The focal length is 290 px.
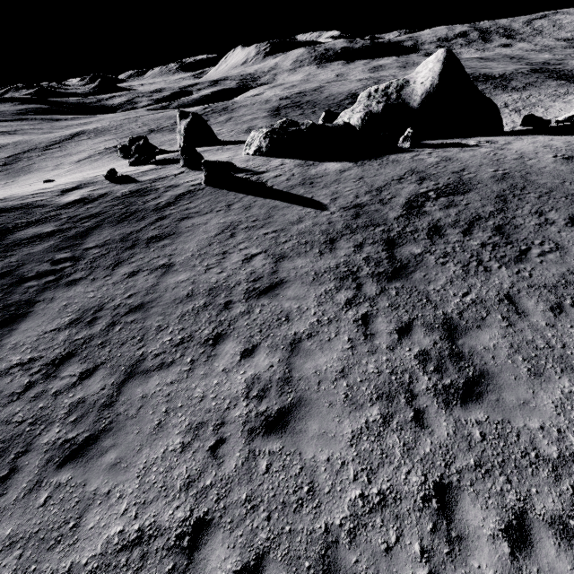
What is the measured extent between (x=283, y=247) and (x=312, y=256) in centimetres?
127

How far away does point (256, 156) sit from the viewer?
2158cm

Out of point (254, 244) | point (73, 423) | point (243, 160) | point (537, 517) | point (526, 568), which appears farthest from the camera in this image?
point (243, 160)

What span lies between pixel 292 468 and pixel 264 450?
2.12 ft

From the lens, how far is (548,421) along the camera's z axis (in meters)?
5.55

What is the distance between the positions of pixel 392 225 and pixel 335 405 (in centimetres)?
806

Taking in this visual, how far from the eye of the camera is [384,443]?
552 cm

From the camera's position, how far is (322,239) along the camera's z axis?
36.8 ft

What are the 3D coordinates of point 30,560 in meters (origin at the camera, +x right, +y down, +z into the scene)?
(-4.19, 4.45, 4.68)

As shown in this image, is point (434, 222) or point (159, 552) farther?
point (434, 222)

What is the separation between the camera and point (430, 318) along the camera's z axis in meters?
7.78

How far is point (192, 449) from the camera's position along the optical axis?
5.75 metres

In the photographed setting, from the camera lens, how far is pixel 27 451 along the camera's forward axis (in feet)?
19.7

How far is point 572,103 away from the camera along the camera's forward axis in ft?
143

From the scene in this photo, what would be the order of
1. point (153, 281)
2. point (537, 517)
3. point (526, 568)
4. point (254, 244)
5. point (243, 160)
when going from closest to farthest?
point (526, 568)
point (537, 517)
point (153, 281)
point (254, 244)
point (243, 160)

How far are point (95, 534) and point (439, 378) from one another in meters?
7.18

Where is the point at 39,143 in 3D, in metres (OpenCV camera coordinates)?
(-50.84, -29.51, 58.84)

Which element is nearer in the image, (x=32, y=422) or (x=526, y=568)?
(x=526, y=568)

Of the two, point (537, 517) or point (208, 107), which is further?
point (208, 107)

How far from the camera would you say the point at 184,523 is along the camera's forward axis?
15.9ft

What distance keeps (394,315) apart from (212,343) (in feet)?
16.6

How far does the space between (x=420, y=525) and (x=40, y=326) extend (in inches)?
425

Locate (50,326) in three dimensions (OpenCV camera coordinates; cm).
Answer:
(-716, 118, 870)
